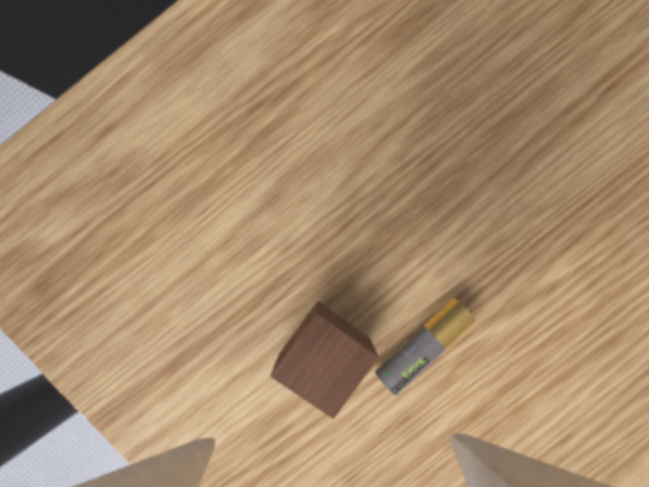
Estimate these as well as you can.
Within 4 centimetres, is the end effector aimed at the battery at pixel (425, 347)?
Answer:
no
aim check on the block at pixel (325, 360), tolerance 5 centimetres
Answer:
yes
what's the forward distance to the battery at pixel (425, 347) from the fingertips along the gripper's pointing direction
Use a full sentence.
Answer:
In the gripper's forward direction, the gap from the tips to the battery at pixel (425, 347) measures 8.0 centimetres.
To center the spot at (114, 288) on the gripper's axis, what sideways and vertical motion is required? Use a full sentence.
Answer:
In the plane perpendicular to the gripper's axis, the tool must move to align with the spot at (114, 288) by 13.8 centimetres left and 5.4 centimetres up.
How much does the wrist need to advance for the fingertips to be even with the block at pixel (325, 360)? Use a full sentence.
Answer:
The axial distance from the jaws to the block at pixel (325, 360) is 5.6 centimetres.
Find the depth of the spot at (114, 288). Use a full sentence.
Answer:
The spot at (114, 288) sits 25.3 centimetres from the camera.
